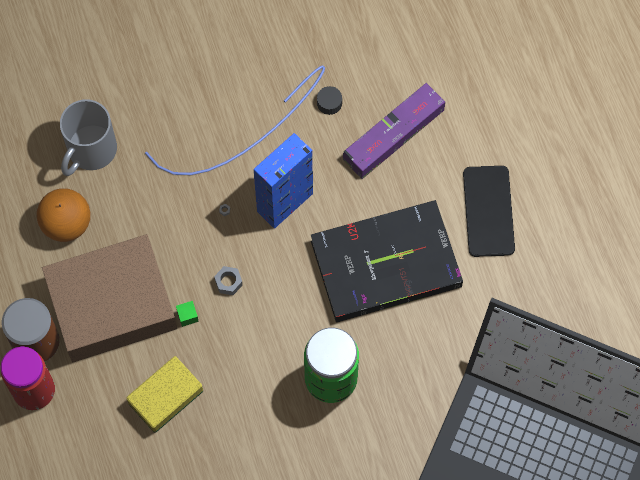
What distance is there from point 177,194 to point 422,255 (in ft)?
1.331

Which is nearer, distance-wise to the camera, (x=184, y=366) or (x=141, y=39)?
(x=184, y=366)

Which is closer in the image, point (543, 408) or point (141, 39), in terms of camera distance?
point (543, 408)

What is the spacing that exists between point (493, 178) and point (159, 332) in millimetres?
587

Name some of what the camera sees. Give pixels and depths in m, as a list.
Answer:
- jar (331,365): 2.792 m
- laptop (540,406): 2.909 m

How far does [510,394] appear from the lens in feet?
9.566

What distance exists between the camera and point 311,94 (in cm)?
309.9

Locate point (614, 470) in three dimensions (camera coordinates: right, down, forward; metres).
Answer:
(0.445, 0.349, 2.874)

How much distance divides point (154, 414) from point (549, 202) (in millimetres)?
714

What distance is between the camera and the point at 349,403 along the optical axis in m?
2.923

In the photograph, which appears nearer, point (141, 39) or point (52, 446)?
point (52, 446)

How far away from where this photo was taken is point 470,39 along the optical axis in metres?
3.133

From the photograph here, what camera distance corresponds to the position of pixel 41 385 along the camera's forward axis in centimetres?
282.8

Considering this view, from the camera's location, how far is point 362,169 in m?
3.015

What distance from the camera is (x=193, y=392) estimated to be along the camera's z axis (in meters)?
2.894

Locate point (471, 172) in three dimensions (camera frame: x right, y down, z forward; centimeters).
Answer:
(24.3, -10.8, 304.4)

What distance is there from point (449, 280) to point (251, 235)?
323 millimetres

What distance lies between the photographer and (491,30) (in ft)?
10.296
